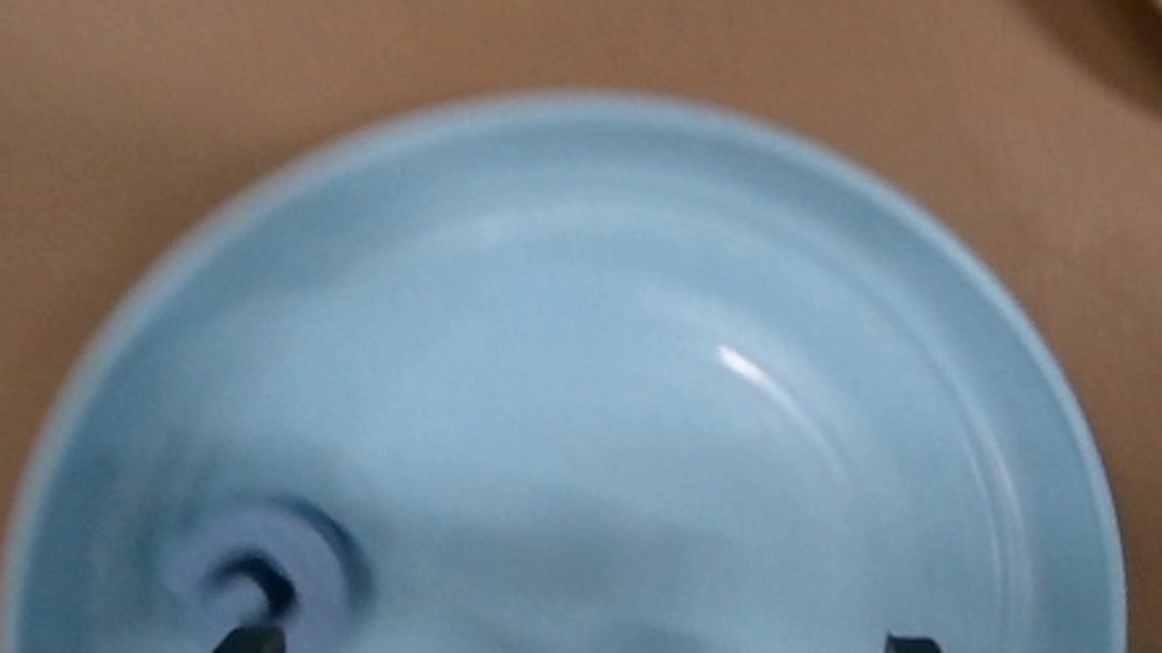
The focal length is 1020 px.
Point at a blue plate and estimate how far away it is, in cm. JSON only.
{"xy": [646, 419], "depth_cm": 19.6}
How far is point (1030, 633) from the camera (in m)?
0.196
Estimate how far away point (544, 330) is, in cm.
19.2
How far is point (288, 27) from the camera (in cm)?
18.8
